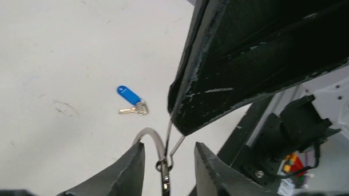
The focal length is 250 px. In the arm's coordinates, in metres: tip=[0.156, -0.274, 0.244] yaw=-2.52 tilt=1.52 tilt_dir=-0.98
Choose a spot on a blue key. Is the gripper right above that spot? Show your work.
Blue key: at (128, 96)
Spot straight below the gripper: (171, 147)
Gap right in the picture ~ 0.005 m (as if seen from straight overhead; perspective puts the point's pixel left of the landing spot)
Gap up in the picture ~ 0.215 m
Picture right, in the arm's axes = (cos(yaw), sin(yaw)) = (cos(-2.52), sin(-2.52)) = (-0.813, -0.582)
Picture up, in the arm's axes = (-sin(yaw), cos(yaw)) = (0.582, -0.813)
Move = gap right * picture right + gap up * picture up = 0.005 * (-0.813, -0.582) + 0.215 * (0.582, -0.813) = (0.121, -0.178) m
New position = tip + move = (0.156, -0.274) + (0.121, -0.178) = (0.277, -0.452) m
Length of the move = sqrt(0.121**2 + (-0.178)**2) = 0.215 m
Lined up (within 0.02 m)? 0.215 >= 0.02, so no
